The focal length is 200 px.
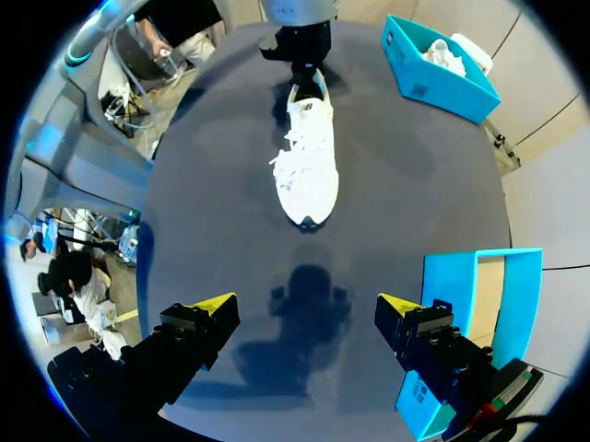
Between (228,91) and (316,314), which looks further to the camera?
(228,91)

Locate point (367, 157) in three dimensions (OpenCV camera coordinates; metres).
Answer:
(0.118, -0.139, 0.357)

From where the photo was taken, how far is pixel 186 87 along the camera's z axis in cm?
138.4

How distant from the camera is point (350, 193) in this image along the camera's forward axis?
0.35m

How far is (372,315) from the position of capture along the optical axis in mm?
310

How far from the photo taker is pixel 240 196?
0.35 meters

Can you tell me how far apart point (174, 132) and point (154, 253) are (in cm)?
32.0

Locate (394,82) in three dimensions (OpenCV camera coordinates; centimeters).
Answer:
(24.3, -40.7, 39.5)

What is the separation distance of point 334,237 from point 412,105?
0.41 m

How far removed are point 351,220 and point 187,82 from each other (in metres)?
2.39

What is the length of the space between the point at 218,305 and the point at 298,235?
24.6cm

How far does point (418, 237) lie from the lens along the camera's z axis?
1.081ft

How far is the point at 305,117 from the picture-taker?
27.3 cm

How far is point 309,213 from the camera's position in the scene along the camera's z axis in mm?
282

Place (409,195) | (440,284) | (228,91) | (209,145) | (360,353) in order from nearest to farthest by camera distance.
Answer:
(440,284) < (360,353) < (409,195) < (209,145) < (228,91)

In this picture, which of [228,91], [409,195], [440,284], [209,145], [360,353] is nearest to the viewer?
[440,284]

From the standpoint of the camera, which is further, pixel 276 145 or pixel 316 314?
pixel 276 145

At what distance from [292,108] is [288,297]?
0.32m

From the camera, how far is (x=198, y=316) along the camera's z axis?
73 millimetres

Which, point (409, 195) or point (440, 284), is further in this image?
point (409, 195)

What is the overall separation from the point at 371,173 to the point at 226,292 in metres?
0.35

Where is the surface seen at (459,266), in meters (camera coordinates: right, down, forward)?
(0.293, 0.078, 0.286)

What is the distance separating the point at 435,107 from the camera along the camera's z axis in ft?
1.25
